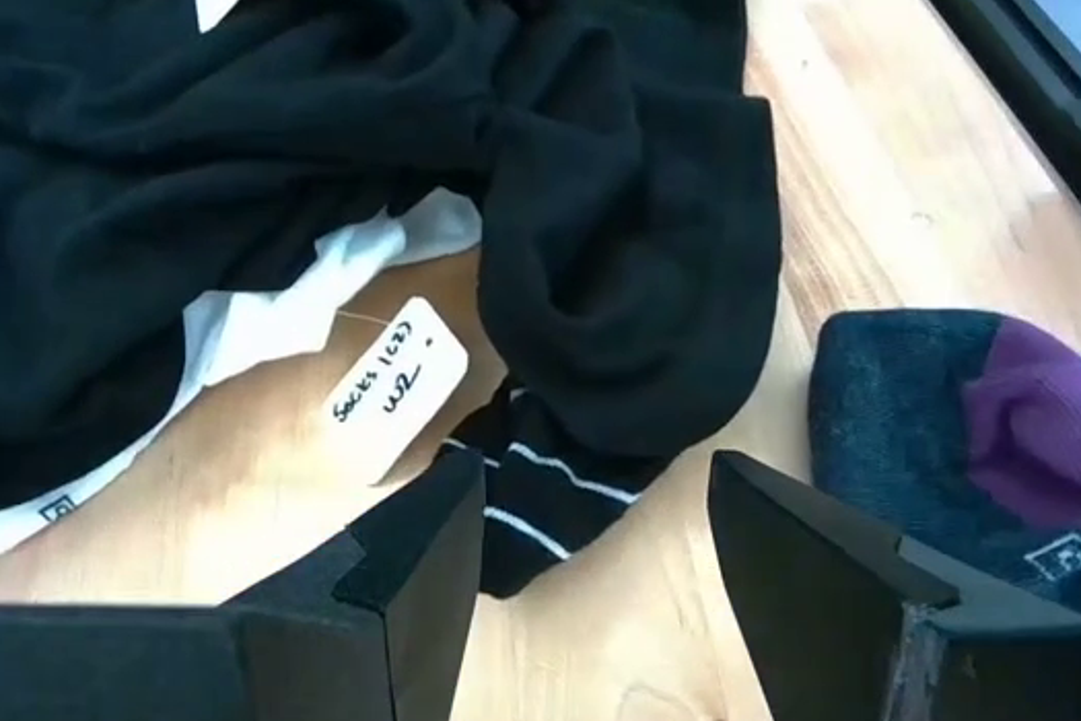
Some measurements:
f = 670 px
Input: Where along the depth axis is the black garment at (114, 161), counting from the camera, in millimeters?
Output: ~195 millimeters
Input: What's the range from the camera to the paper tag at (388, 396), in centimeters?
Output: ~20.1 centimeters
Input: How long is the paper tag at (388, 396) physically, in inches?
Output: ~2.0 inches
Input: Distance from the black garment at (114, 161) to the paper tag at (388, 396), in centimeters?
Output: ~10.6 centimeters
